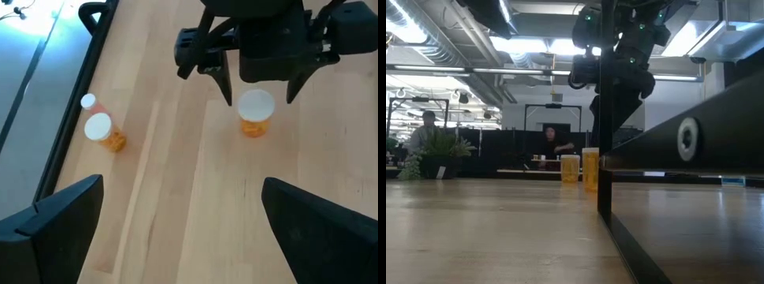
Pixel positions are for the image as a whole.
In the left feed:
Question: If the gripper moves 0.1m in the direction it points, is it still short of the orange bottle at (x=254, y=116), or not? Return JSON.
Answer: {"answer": true}

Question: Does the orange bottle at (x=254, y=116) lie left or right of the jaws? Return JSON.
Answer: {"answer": "right"}

